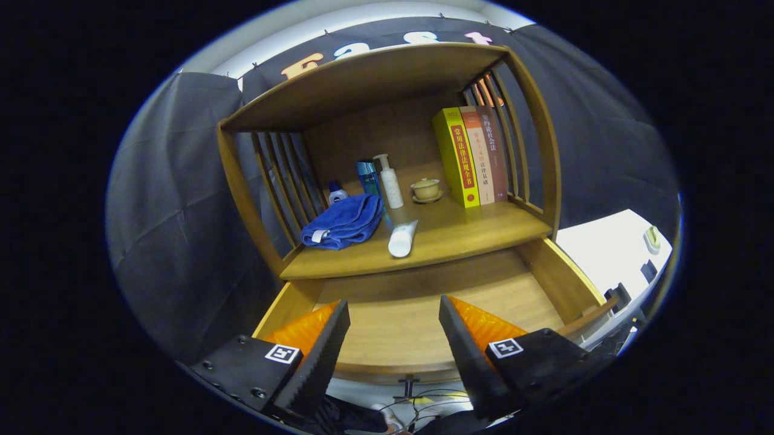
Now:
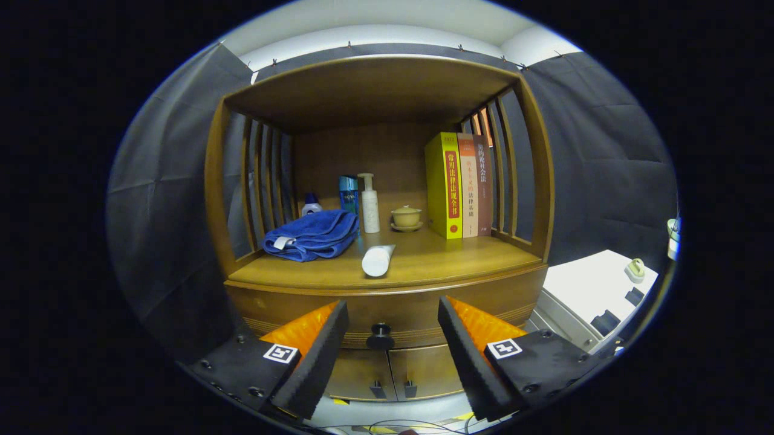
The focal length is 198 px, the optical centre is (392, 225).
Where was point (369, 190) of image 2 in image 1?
[386, 169]
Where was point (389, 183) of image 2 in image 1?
[405, 159]
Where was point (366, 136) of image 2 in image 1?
[370, 115]
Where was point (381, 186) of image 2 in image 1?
[397, 162]
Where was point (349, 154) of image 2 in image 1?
[358, 136]
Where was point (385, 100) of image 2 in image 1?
[379, 78]
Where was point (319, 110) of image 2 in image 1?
[312, 102]
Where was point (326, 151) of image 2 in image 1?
[333, 137]
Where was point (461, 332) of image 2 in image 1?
on the gripper
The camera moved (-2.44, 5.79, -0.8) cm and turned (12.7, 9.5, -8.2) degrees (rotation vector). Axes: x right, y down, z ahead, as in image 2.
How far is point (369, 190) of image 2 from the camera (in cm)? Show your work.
Match in image 1: (386, 169)
Lens distortion: too large to triangulate
Depth ≈ 61.4 cm
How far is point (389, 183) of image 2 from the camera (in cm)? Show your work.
Match in image 1: (405, 159)
Lens distortion: too large to triangulate
Depth ≈ 65.2 cm
